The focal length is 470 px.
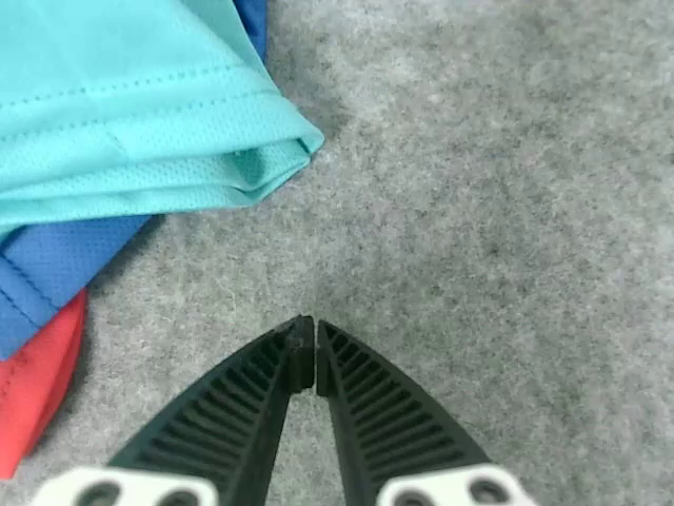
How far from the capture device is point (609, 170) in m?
0.137

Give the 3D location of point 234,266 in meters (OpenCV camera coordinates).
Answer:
(-0.034, 0.004, 0.142)

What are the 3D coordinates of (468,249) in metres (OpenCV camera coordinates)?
(0.035, -0.001, 0.137)

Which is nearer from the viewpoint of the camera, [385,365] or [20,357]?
[385,365]

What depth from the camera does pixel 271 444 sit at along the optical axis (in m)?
0.097

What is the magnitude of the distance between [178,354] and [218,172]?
5.6 centimetres

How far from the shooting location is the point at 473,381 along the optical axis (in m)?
0.134

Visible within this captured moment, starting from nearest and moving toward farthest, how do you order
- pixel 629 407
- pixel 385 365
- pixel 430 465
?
pixel 430 465 < pixel 385 365 < pixel 629 407

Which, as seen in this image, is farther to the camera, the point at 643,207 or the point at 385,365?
the point at 643,207

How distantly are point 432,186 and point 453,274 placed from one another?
0.027m

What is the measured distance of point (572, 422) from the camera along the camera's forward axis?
0.131 metres

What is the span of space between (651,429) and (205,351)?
12.6cm

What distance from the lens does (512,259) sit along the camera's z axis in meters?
0.136

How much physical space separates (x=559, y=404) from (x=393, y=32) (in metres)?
0.119

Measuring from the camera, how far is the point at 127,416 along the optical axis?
13.9 cm

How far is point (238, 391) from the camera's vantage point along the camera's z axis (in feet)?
0.317

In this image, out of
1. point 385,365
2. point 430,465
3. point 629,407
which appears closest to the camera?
point 430,465

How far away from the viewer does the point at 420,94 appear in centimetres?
14.3

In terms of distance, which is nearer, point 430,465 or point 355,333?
point 430,465

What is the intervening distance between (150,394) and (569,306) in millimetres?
123

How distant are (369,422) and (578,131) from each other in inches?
4.10

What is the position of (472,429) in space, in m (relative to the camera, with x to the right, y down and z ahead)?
(0.035, 0.049, 0.133)

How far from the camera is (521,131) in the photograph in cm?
14.0
